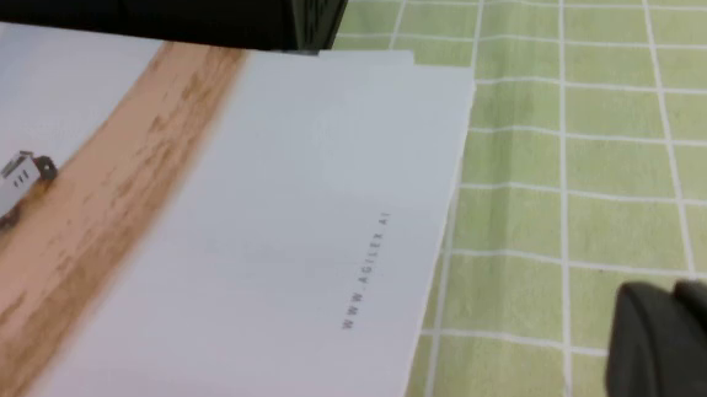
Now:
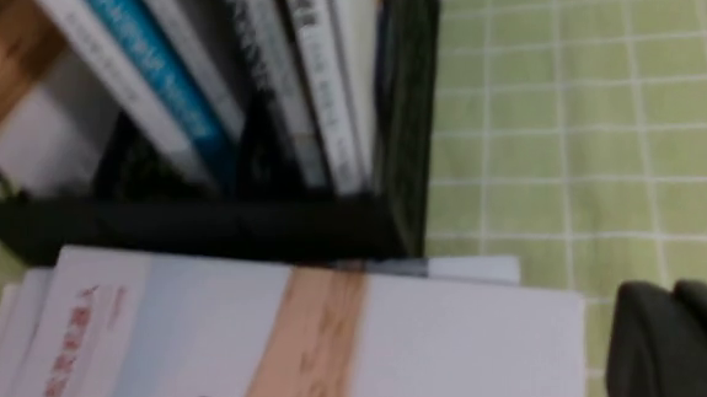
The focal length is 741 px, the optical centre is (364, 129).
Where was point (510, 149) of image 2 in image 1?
[427, 13]
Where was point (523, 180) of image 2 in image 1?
[434, 36]
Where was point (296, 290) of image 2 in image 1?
[166, 61]
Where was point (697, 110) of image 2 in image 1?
out of view
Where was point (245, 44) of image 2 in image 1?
out of view
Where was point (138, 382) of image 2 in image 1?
out of view
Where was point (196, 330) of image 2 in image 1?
[44, 87]
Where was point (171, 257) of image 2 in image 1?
[36, 32]
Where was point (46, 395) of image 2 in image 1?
out of view
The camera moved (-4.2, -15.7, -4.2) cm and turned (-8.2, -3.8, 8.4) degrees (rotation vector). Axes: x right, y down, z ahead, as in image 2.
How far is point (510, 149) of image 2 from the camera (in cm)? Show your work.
Same point in image 1: (427, 13)
Lens distortion: small
Without the rotation = (427, 13) rotated by (8.2, 3.8, -8.4) degrees = (453, -112)
Disparity in y = -112 − 149 = -261 px
Pixels from centre = -112 − 129 = -241 px
Depth = (focal length × move down − pixels from centre × move ahead) / disparity = (741 × (-15.7) − (-241) × (-4.2)) / (-261) = (-11633.7 − 1012.2) / (-261) = -12645.9 / (-261) = 48.5 cm
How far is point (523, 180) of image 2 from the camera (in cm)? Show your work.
Same point in image 1: (434, 36)
Lens distortion: small
Without the rotation = (434, 36) rotated by (8.2, 3.8, -8.4) degrees = (464, -89)
Disparity in y = -89 − 180 = -269 px
Pixels from centre = -89 − 129 = -218 px
Depth = (focal length × move down − pixels from centre × move ahead) / disparity = (741 × (-15.7) − (-218) × (-4.2)) / (-269) = (-11633.7 − 915.6) / (-269) = -12549.3 / (-269) = 46.7 cm
